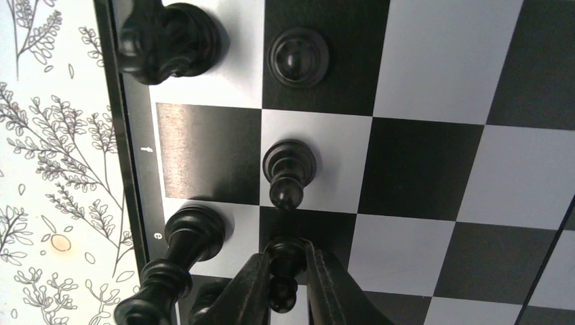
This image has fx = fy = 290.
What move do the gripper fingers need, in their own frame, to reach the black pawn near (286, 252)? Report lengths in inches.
Move the gripper 0.1 inches left, 0.2 inches up and 0.0 inches forward.

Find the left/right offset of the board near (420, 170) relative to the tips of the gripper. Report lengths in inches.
1.5 inches right.

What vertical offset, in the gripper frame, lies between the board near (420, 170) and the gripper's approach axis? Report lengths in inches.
Estimate: 1.3 inches up.

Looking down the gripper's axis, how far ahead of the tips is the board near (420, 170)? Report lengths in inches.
About 0.3 inches.

